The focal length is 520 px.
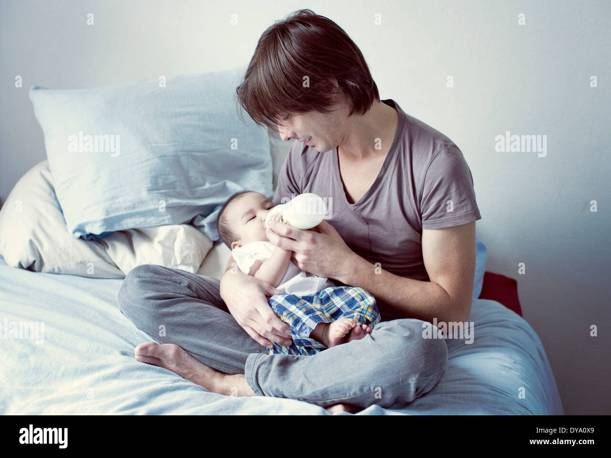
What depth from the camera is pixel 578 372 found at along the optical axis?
5.93 ft

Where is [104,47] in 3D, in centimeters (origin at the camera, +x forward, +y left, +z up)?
(201, 77, 70)

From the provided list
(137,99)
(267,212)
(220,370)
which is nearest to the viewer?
(220,370)

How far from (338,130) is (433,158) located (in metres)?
0.22

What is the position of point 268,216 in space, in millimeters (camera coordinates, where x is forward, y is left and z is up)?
(1293, 91, 30)

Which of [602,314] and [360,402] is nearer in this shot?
[360,402]

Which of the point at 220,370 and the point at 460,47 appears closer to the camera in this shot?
the point at 220,370

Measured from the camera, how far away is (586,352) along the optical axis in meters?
1.79

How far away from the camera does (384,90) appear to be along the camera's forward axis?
184 cm

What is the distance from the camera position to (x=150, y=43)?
2001mm

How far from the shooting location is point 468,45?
1.70 m

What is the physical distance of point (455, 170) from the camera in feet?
3.76

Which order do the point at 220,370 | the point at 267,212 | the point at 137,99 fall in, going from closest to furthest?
the point at 220,370 < the point at 267,212 < the point at 137,99

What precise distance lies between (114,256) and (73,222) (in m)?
0.16

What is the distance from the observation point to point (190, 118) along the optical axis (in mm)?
1683

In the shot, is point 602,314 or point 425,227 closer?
point 425,227

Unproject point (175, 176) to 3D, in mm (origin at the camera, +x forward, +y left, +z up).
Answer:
(1616, 402, 164)

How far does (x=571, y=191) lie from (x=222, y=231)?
3.72 feet

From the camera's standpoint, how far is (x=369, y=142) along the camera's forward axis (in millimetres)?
1258

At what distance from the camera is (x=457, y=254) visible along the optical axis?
45.8 inches

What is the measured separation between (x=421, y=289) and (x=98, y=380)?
692 mm

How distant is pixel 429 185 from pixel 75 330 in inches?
34.6
